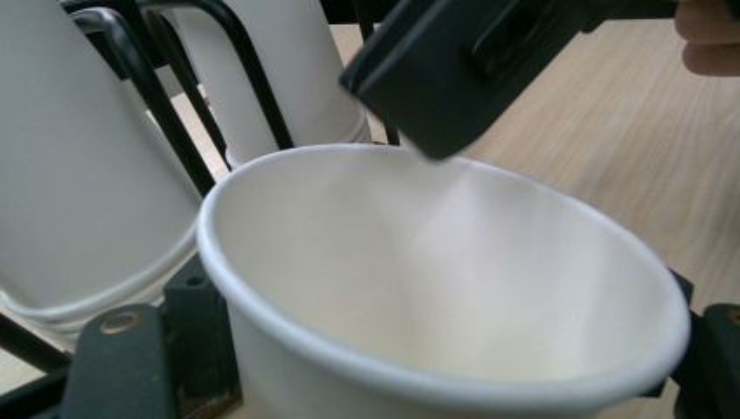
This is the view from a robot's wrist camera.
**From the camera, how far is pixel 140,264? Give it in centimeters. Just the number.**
12.1

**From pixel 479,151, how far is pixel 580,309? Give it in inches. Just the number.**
7.3

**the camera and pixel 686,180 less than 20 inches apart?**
Yes

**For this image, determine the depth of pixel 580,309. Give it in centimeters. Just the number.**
7.5

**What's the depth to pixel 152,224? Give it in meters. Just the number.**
0.122

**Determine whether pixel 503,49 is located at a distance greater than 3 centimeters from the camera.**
Yes

